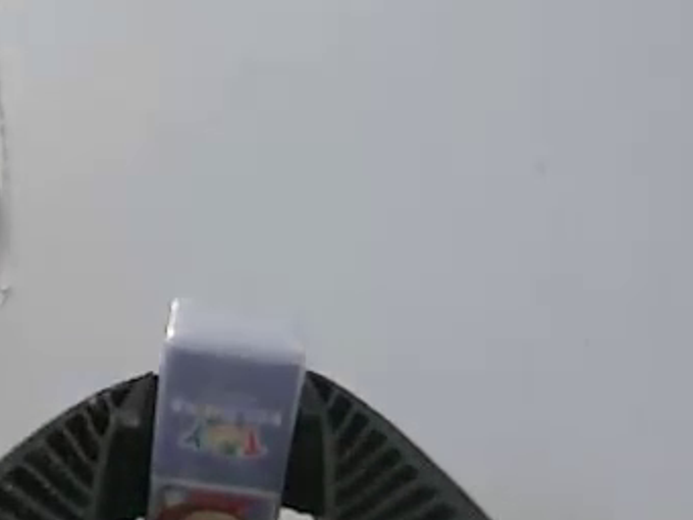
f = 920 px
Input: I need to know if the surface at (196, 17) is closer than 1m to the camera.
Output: yes
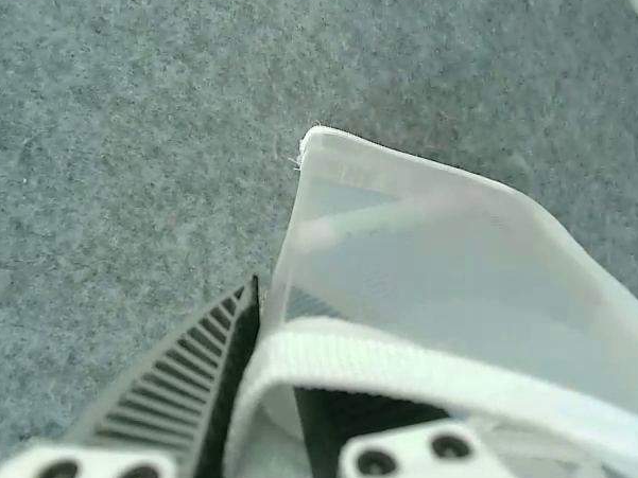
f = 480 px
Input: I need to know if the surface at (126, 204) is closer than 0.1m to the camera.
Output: no
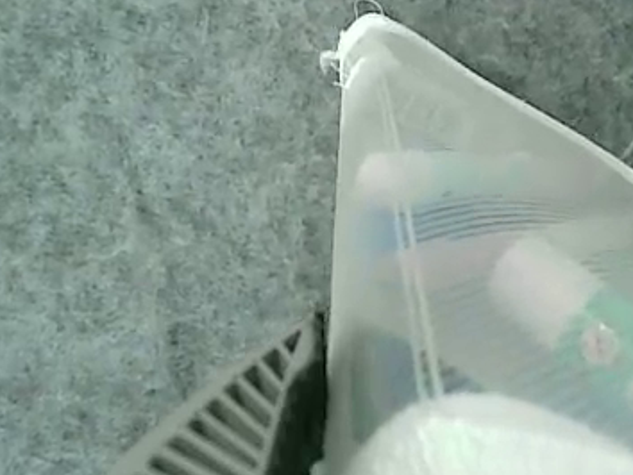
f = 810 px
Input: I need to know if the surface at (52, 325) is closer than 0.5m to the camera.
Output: yes
